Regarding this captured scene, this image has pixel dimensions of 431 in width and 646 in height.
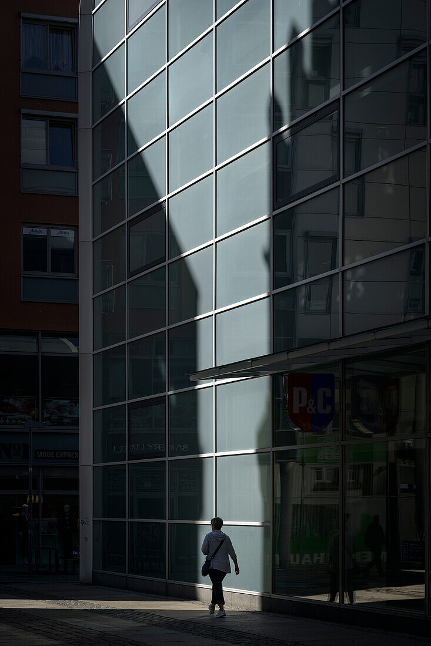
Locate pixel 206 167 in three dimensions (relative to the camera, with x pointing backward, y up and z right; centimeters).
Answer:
(-1919, 300, -17)

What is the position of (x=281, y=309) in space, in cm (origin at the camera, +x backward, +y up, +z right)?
(-1630, 22, 108)

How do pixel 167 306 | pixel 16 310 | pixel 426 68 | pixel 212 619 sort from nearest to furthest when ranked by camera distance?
pixel 426 68
pixel 212 619
pixel 167 306
pixel 16 310

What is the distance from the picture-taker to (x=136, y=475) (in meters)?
21.5

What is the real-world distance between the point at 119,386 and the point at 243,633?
10.0m

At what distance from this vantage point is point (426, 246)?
1270cm

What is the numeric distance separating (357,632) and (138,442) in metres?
9.20

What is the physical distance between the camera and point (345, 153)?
14.8 metres

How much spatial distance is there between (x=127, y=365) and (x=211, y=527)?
671cm

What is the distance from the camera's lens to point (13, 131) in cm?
3238

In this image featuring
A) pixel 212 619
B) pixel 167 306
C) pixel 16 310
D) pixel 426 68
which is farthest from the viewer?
pixel 16 310

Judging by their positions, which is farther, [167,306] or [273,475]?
[167,306]

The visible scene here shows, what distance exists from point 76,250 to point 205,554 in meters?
18.8

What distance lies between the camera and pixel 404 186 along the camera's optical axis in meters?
13.3

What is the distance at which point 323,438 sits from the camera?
15031 millimetres

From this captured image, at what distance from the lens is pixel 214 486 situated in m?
18.1

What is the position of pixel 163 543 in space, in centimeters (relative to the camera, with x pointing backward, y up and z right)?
(-1998, -443, -105)

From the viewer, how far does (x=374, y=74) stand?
555 inches

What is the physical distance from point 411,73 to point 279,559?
7733 mm

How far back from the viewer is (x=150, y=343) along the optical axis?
69.6 ft

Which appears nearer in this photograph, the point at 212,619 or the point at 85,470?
the point at 212,619

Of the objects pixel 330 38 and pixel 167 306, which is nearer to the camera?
pixel 330 38

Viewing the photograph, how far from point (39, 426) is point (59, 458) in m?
4.03
